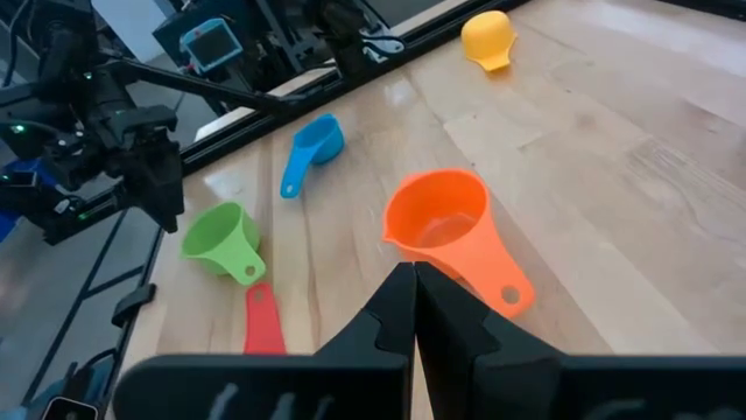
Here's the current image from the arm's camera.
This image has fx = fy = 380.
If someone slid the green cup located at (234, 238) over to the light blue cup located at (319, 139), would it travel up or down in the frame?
Up
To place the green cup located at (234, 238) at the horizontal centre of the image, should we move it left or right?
Right
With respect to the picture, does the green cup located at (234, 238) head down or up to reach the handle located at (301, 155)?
Up
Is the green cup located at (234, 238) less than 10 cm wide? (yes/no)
Yes
